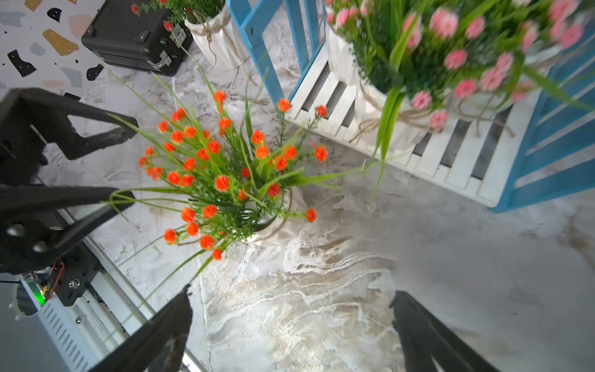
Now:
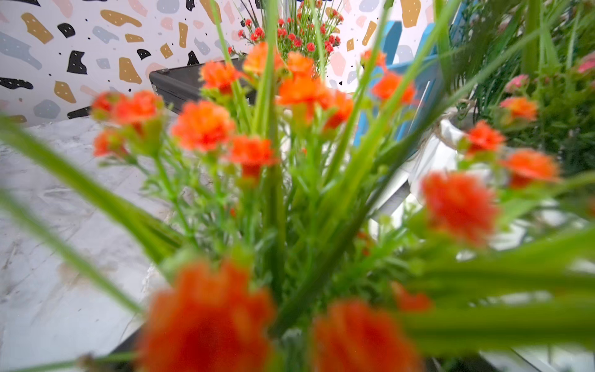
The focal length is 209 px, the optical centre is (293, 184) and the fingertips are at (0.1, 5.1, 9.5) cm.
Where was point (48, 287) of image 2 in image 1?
[152, 219]
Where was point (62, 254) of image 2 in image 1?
[146, 204]
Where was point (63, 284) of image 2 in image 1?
[157, 216]
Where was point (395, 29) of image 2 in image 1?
out of view
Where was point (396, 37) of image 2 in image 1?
out of view
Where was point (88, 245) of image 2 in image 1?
[153, 195]
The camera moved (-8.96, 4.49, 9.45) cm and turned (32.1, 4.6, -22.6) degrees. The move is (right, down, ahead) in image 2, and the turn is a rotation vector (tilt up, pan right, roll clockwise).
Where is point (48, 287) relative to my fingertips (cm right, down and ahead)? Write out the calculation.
Match in image 1: (152, 219)
Lens distortion: small, but non-square pixels can throw off triangulation
Estimated depth: about 16.7 cm
Right of the camera: about -19.7 cm
Down from the camera: about 7.7 cm
From the fingertips = (right, down, depth) - fingertips = (-19.7, 7.7, 16.7) - (0.1, 5.1, 9.5) = (-19.8, 2.6, 7.2) cm
Would closing now pinch that exact spot? no
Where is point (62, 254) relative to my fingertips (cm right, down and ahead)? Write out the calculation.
Match in image 1: (146, 204)
Lens distortion: small
Corrected for the turn = (146, 204) rotated by (-32.1, -4.6, 22.6) degrees = (73, 262)
Shift in x = 73 - 62 = 11 px
Pixels from centre = 73 - 293 = -220 px
Depth = (focal length * move right - pixels from centre * move ahead) / shift = (209 * (-8.96) - (-220) * 9.45) / 11 = (-1872.64 - (-2079)) / 11 = 206.36 / 11 = 18.8 cm
Right of the camera: about -20.9 cm
Down from the camera: about 5.9 cm
From the fingertips = (right, down, depth) - fingertips = (-20.9, 5.9, 18.8) - (0.1, 5.1, 9.5) = (-21.0, 0.8, 9.3) cm
Would closing now pinch that exact spot? no
